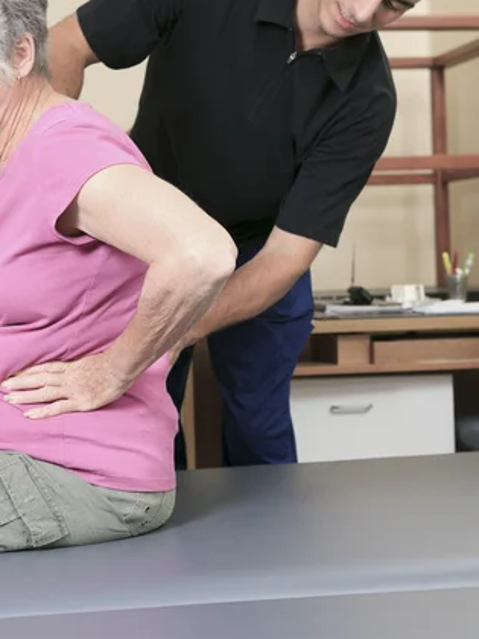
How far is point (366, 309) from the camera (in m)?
2.887
